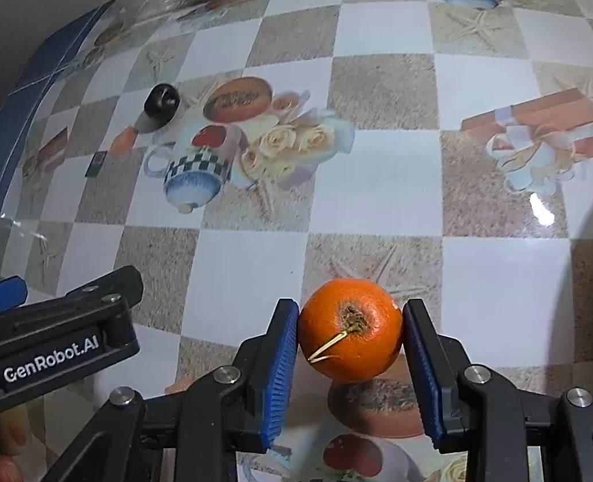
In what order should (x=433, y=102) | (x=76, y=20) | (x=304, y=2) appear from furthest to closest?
(x=76, y=20) → (x=304, y=2) → (x=433, y=102)

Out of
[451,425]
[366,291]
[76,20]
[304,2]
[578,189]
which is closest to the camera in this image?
[451,425]

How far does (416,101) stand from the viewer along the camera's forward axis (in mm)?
184

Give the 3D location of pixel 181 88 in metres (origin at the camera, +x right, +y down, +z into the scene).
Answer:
(-0.096, -0.119, 0.253)

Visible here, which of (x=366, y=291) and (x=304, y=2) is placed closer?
(x=366, y=291)

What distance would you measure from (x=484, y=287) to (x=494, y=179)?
0.186ft

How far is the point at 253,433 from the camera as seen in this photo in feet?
0.22

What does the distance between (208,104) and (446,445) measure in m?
0.24

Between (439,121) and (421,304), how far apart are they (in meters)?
0.12

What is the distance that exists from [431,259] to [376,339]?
0.07 metres

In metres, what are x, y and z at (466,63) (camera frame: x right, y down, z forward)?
(0.104, -0.112, 0.182)

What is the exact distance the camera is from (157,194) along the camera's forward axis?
223 millimetres

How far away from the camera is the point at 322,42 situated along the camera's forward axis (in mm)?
221

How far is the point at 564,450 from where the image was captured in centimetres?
4.7

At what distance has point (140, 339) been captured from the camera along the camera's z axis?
7.55 inches

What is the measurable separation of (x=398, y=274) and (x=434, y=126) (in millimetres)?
86

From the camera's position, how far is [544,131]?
154 mm

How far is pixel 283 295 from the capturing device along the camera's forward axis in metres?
0.17

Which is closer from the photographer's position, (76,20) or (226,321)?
(226,321)

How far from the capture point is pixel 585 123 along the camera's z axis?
0.14m

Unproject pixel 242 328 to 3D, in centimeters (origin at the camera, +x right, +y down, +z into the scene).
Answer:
(-2.8, 4.5, 17.5)

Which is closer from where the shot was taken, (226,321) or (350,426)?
(350,426)

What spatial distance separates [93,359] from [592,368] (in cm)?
20.8
